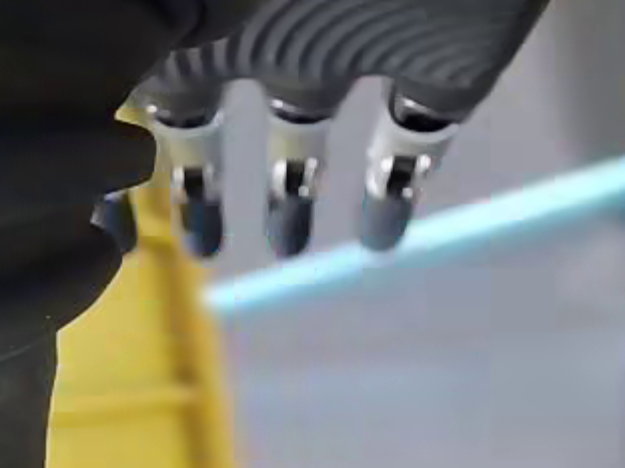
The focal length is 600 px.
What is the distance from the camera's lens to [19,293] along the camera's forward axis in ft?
0.19

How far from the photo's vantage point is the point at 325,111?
14.8cm

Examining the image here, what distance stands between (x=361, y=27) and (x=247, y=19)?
0.060 ft

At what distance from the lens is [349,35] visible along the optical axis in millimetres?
86

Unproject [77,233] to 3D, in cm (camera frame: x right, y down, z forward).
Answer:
(-2.6, 0.0, 6.6)

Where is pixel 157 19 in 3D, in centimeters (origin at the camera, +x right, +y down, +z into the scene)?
(-1.6, -2.2, 6.4)

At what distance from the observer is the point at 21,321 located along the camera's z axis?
0.06m

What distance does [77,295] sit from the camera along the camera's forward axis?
0.210ft

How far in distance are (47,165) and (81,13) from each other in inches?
0.55

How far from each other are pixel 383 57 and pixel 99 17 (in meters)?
0.05

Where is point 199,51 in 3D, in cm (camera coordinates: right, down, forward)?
(-1.5, -2.4, 8.5)

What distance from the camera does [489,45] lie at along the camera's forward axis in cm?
9.5

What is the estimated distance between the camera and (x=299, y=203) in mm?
188

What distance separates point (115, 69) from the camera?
6.2 cm

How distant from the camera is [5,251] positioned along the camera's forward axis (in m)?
0.06
